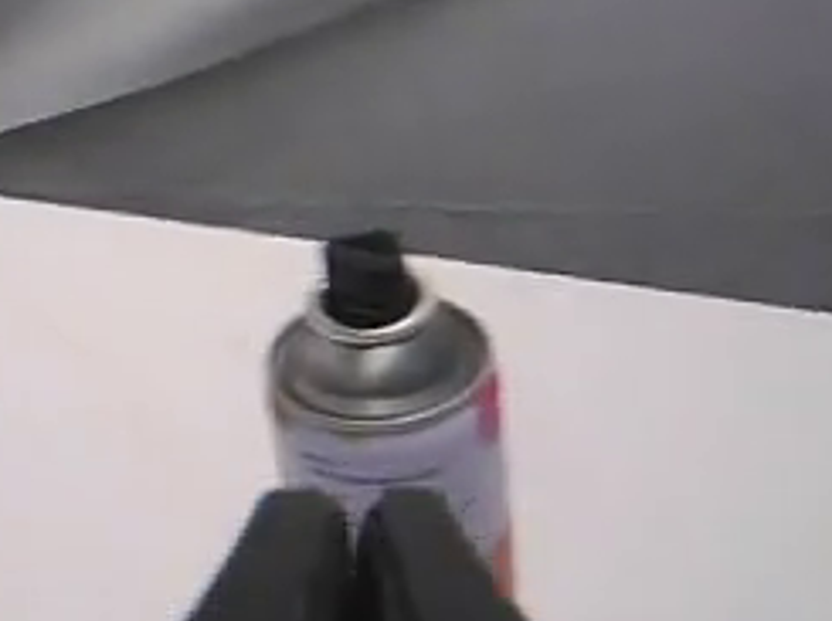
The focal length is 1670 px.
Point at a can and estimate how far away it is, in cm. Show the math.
Location: (392, 436)
Endpoints: (272, 425), (499, 407)
Span in the image = √((499 − 272)² + (425 − 407)²) = 228 px
Real span ≈ 5.6 cm
Distance = focal length × real span ÷ span in the image = 1670 × 5.6 ÷ 228 = 41.0 cm
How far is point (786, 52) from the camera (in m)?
0.879
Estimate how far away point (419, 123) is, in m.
0.953
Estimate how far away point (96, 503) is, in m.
0.575
